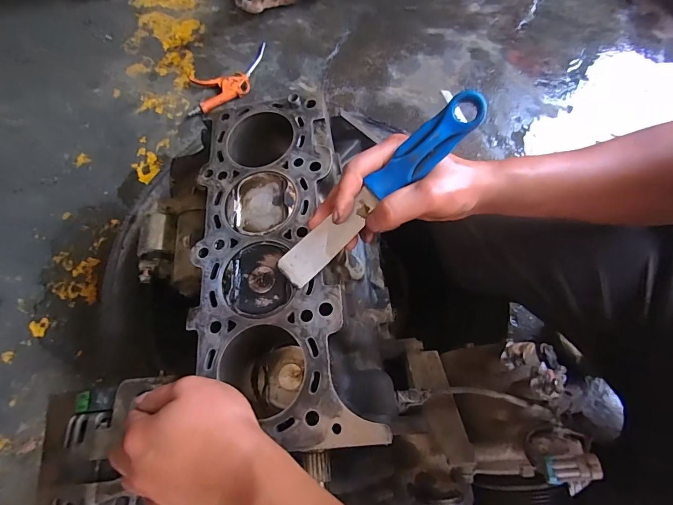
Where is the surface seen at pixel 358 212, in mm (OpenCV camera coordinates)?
(18, -34, 303)

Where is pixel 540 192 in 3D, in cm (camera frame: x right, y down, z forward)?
(17.6, -5.2, 31.5)

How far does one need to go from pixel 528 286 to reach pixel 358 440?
0.981 feet

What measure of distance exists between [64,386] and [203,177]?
21.03 inches

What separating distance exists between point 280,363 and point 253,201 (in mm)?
173

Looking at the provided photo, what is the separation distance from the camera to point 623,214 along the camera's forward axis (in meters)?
0.34

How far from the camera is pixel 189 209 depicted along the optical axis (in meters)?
0.50

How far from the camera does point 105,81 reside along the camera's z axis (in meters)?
0.82

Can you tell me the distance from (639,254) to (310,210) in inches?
14.12

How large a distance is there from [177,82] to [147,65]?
0.09m

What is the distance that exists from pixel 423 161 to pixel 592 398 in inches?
25.78

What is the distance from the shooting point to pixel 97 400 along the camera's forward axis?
371mm

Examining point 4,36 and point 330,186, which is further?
point 4,36

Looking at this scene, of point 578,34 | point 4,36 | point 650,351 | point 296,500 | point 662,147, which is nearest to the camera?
point 296,500

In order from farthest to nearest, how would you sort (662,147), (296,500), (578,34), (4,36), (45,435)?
(578,34)
(4,36)
(45,435)
(662,147)
(296,500)

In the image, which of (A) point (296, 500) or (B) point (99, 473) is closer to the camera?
(A) point (296, 500)

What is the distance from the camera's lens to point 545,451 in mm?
352

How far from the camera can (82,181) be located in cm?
75.5

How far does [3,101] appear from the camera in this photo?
2.546 feet

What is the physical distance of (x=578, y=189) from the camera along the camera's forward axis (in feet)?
1.04

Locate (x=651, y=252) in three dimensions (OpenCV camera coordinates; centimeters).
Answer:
(33.7, 0.0, 39.0)

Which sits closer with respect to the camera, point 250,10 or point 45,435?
point 45,435

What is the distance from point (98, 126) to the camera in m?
0.80
